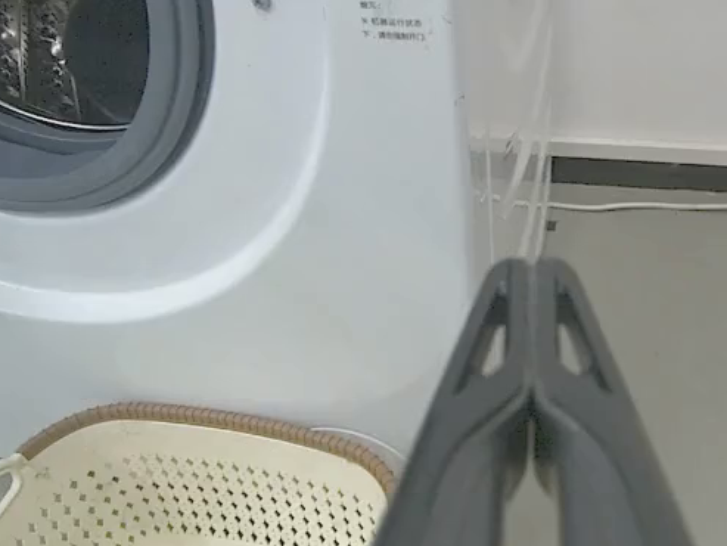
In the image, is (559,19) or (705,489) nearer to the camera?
(705,489)

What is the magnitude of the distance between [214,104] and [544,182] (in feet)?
1.700

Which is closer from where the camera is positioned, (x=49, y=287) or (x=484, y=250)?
(x=484, y=250)

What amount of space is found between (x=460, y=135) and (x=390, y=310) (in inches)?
5.31

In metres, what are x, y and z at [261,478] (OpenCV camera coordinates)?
(-0.075, 0.155, 0.585)

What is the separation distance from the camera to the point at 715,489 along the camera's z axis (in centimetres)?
60.7

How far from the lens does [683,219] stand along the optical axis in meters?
0.882

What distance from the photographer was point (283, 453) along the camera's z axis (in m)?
0.557

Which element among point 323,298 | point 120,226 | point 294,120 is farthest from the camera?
point 120,226

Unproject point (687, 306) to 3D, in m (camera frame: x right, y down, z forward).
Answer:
(0.363, 0.038, 0.769)

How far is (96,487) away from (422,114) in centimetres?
43.0

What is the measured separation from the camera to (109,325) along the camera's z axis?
1.780 ft

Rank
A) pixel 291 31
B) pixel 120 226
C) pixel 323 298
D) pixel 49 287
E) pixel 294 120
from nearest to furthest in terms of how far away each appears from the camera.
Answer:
1. pixel 291 31
2. pixel 294 120
3. pixel 323 298
4. pixel 120 226
5. pixel 49 287

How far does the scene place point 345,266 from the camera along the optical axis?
436mm

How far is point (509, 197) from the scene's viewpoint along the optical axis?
51.1cm

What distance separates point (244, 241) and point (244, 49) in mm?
130

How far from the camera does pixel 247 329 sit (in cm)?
50.1

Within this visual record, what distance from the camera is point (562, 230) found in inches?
35.69

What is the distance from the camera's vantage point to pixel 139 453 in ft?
1.996

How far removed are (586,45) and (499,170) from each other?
17.83 inches

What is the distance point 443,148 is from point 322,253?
108 mm

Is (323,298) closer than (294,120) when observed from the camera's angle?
No

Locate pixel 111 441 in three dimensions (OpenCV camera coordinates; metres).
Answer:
(-0.186, 0.126, 0.602)
